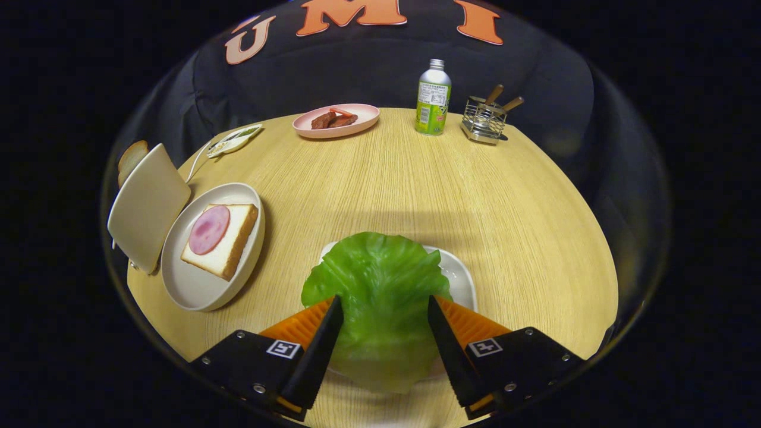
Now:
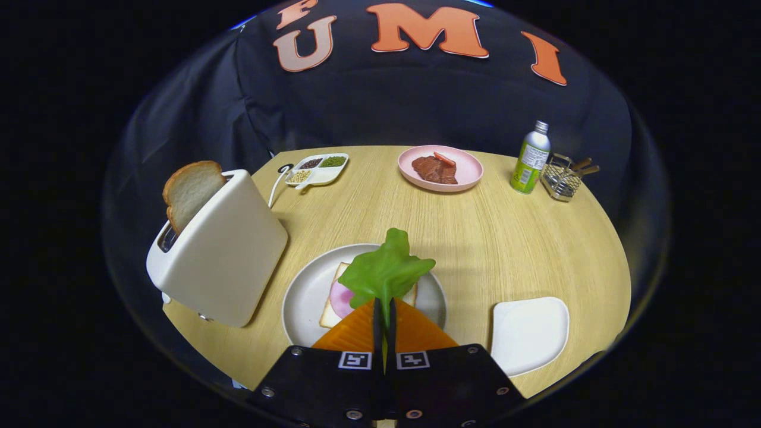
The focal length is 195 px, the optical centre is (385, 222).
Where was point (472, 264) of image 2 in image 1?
[324, 197]
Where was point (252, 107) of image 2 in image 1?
[200, 99]
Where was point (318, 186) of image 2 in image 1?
[229, 153]
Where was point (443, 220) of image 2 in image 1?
[314, 161]
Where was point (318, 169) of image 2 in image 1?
[234, 139]
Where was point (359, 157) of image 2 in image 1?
[273, 125]
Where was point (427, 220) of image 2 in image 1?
[297, 163]
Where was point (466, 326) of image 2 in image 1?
[293, 264]
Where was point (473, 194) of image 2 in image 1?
[362, 137]
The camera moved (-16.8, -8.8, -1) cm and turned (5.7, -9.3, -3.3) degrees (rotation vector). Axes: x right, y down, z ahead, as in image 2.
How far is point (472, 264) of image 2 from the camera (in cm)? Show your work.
In image 1: (324, 197)
Lens distortion: too large to triangulate
Depth by eye ~ 26.6 cm
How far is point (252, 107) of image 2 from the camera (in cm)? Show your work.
In image 1: (200, 99)
Lens distortion: too large to triangulate
Depth by eye ~ 59.7 cm
